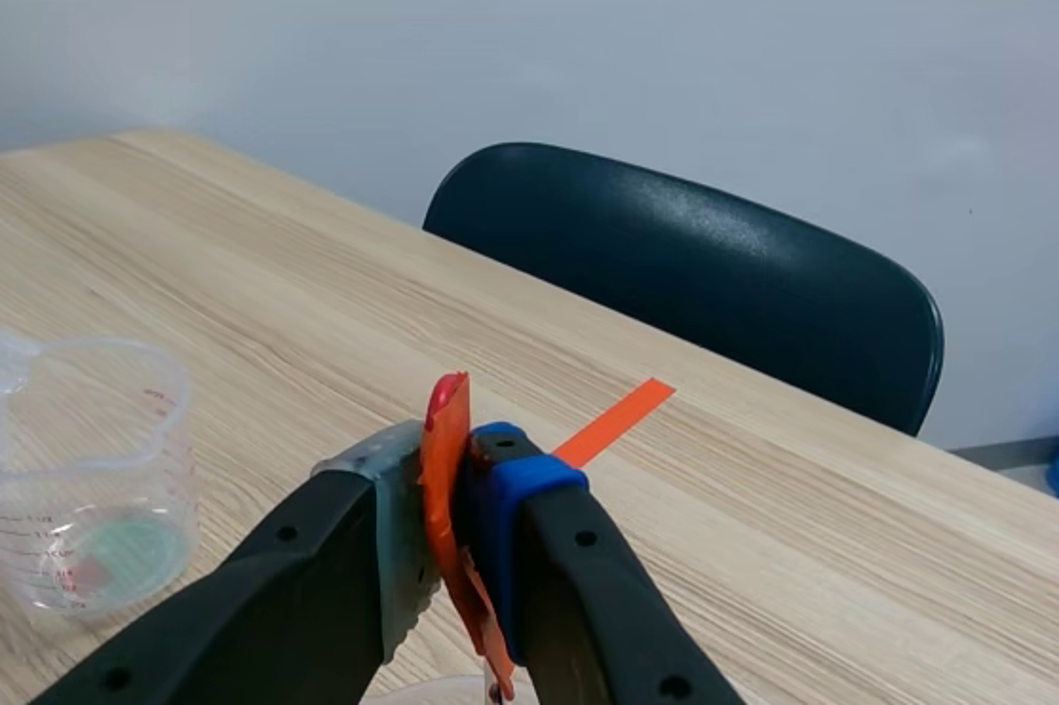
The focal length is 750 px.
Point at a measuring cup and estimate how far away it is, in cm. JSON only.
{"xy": [71, 477], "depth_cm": 25.8}
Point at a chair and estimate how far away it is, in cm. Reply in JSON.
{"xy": [710, 266], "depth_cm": 57.8}
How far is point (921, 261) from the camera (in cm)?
122.3
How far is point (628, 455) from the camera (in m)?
0.431
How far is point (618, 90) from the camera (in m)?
0.916
